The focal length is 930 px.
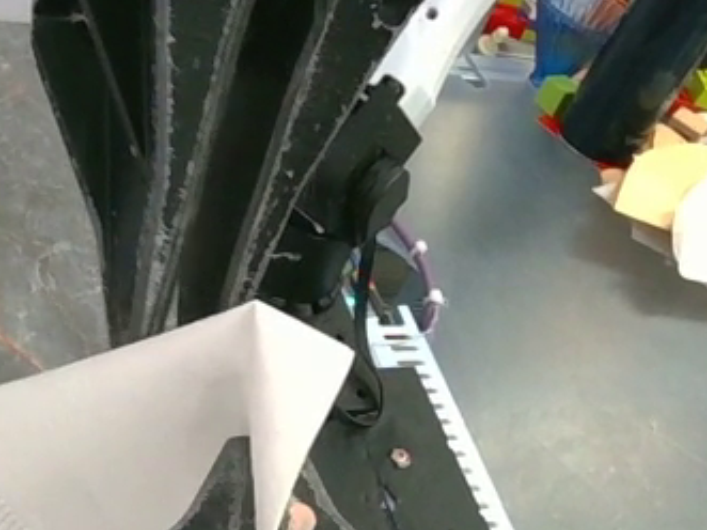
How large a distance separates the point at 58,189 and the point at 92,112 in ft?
1.245

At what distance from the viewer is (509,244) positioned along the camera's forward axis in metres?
0.664

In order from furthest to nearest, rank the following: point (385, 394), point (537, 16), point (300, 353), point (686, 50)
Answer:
point (537, 16) → point (686, 50) → point (385, 394) → point (300, 353)

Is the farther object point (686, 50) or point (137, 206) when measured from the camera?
point (686, 50)

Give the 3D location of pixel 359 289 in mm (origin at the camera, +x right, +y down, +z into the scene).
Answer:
(2, 14, 497)

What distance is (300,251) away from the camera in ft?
1.602

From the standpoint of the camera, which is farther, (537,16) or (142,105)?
(537,16)

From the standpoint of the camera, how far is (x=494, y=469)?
50.6cm

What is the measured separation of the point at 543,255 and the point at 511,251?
0.97 inches

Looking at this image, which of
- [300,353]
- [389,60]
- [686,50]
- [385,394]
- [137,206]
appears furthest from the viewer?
[686,50]

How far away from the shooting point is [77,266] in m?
0.508

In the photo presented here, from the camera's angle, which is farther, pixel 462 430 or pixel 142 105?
pixel 462 430

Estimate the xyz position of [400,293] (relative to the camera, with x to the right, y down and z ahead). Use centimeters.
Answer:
(2.8, 1.9, 58.6)

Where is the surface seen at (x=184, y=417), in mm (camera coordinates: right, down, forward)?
(-28, 25, 150)

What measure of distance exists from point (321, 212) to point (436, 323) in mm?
156

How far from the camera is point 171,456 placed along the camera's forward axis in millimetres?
153

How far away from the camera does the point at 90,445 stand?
162 mm

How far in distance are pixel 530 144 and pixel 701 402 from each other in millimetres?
264

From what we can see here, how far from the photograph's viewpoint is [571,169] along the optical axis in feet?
2.526

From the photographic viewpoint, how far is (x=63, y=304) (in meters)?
0.484

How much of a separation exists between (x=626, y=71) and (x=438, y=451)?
39.0 cm

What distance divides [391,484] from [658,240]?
354 mm

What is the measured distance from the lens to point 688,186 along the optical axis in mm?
711
